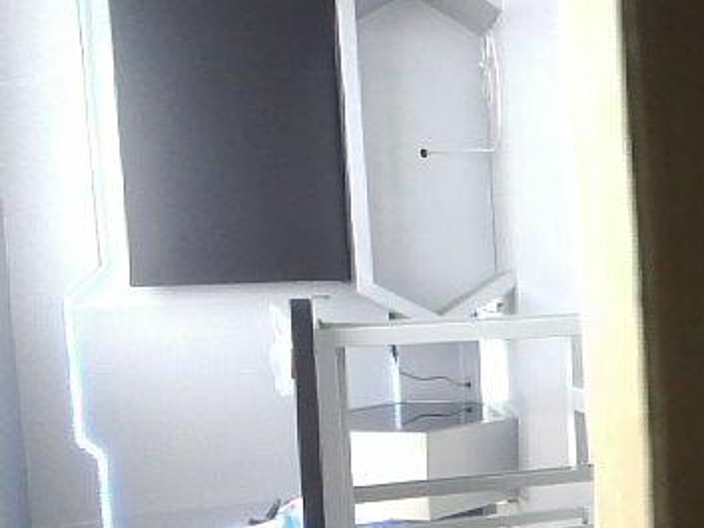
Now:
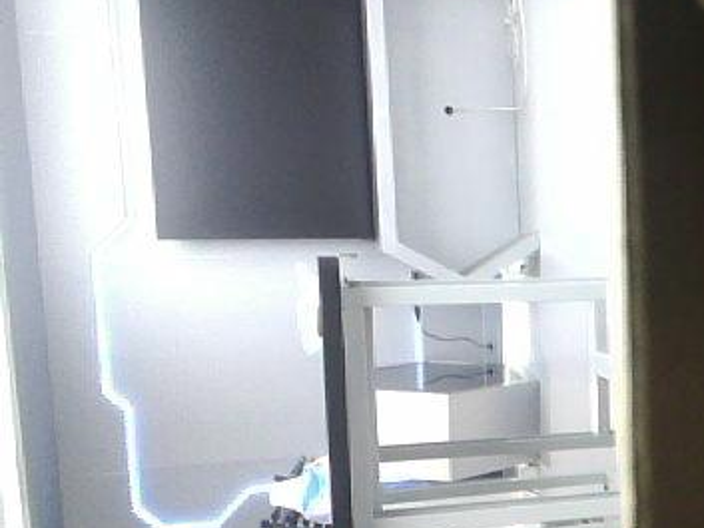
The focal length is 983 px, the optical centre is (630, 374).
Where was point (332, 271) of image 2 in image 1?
[305, 313]
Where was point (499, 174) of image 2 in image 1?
[474, 214]
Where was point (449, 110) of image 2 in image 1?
[424, 153]
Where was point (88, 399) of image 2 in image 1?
[60, 448]
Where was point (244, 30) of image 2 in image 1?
[217, 77]
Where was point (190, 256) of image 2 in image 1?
[164, 302]
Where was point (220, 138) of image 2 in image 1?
[193, 183]
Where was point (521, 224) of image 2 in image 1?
[497, 262]
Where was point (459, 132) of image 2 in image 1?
[434, 174]
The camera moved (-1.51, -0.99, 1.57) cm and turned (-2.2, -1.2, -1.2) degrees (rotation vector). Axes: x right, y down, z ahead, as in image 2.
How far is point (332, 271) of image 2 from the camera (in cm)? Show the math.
Match in image 1: (305, 313)
Lens distortion: small
Corrected for the turn = (305, 313) rotated by (2.2, 1.2, 1.2) degrees = (328, 269)
Disparity in x = 328 - 332 = -4 px, too small to triangulate
Depth by eye ≈ 241.1 cm
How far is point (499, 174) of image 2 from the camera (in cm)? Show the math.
Match in image 1: (474, 214)
Lens distortion: small
Corrected for the turn = (474, 214) rotated by (2.2, 1.2, 1.2) degrees = (498, 173)
Disparity in x = 498 - 499 = -1 px, too small to triangulate
Depth by eye ≈ 600.3 cm
